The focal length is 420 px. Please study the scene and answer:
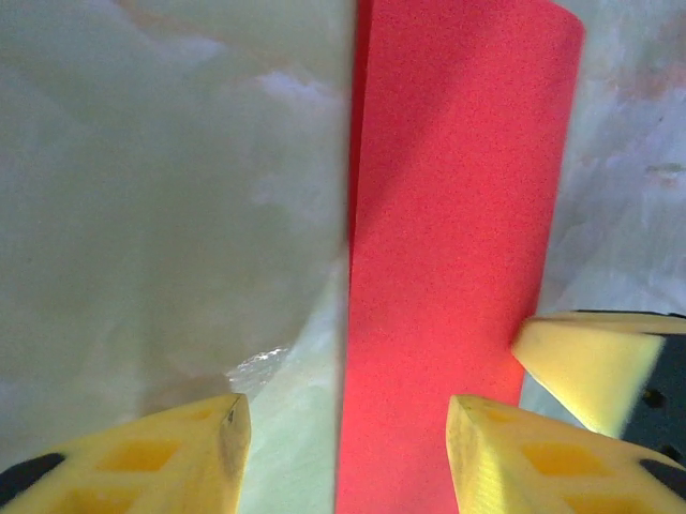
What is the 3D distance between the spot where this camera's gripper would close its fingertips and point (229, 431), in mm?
27

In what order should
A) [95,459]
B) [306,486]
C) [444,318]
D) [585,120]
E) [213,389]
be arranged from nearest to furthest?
[95,459]
[213,389]
[306,486]
[444,318]
[585,120]

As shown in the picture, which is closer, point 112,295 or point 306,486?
point 112,295

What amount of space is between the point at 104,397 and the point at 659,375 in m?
0.15

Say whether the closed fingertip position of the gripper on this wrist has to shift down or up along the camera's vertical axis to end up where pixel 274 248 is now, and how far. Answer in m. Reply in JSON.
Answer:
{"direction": "up", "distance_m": 0.031}

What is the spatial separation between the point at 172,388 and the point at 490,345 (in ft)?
0.39

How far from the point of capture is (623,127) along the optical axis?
0.20 metres

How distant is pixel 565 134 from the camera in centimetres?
16.2

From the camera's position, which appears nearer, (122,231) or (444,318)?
(122,231)

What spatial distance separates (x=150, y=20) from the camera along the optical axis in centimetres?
6.8

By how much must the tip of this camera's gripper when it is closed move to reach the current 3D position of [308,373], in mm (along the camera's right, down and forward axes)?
(-10, 0, 12)

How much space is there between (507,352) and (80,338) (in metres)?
0.15

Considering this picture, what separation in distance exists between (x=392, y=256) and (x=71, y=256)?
2.98 inches

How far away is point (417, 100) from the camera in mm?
108

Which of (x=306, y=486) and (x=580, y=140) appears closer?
(x=306, y=486)

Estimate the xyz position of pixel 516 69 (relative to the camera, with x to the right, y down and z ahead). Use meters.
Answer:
(0.054, -0.059, 0.131)

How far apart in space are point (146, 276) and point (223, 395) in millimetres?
29

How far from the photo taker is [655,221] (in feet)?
0.86

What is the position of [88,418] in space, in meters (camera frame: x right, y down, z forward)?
(-0.047, 0.030, 0.076)

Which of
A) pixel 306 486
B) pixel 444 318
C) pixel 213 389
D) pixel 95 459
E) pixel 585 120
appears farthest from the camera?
pixel 585 120

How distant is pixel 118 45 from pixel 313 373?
0.268ft

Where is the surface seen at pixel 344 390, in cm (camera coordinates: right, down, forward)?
(0.0, 3.7, 11.8)

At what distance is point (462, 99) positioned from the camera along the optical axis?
0.390ft

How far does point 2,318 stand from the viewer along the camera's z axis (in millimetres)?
65

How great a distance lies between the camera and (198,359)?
87 millimetres

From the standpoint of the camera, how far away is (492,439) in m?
0.07

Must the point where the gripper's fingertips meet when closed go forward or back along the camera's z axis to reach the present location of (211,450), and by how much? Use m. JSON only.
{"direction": "back", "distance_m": 0.025}
